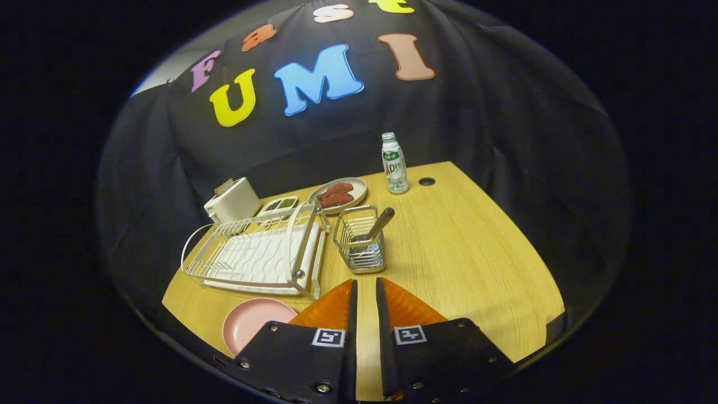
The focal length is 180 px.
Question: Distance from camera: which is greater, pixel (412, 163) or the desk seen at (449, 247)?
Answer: Pixel (412, 163).

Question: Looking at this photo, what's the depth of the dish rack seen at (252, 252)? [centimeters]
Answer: 42.6 cm.

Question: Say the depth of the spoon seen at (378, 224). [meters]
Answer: 0.221 m.

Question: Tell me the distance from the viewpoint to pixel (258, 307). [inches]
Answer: 9.9 in.

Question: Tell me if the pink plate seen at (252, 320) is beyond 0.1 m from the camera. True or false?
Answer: True.

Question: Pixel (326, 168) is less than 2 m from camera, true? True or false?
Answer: True.

